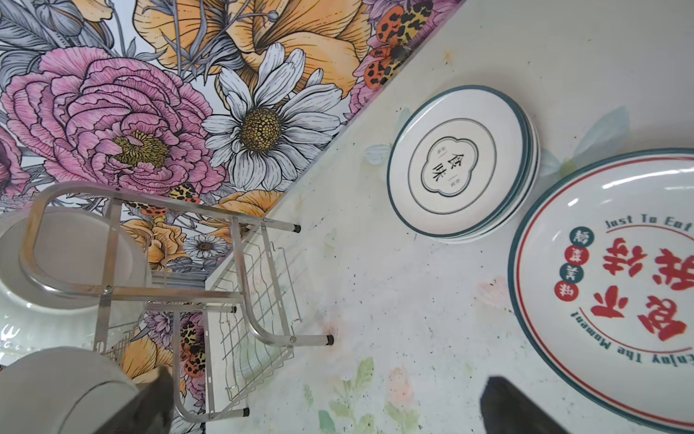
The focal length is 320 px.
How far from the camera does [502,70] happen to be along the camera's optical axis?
16.26 inches

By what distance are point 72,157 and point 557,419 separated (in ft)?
2.605

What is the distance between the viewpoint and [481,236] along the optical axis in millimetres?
373

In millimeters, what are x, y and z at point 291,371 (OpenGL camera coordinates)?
(-108, -275, -599)

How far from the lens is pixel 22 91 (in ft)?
1.445

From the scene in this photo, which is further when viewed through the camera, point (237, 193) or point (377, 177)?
point (237, 193)

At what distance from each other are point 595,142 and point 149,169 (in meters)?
0.710

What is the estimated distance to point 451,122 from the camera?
421 millimetres

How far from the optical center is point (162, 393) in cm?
8.3

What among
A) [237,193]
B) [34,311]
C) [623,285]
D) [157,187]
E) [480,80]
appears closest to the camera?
[623,285]

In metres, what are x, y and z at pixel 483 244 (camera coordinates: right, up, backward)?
(0.161, -0.031, -0.388)

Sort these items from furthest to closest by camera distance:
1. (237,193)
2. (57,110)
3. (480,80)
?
(237,193) → (57,110) → (480,80)

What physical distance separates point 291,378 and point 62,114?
0.577 metres

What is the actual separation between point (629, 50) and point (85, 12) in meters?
0.622

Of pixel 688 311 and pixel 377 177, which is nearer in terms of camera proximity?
pixel 688 311

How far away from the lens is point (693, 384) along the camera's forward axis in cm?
24.8

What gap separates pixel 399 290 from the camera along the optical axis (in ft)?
1.502

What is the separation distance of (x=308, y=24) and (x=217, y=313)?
745 millimetres

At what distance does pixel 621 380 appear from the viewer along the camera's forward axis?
0.273 metres

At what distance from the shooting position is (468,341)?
0.379 meters

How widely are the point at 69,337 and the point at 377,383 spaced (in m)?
0.386

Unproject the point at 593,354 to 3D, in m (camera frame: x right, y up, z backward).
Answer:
(0.215, -0.112, -0.291)

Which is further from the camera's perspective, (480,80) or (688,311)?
(480,80)
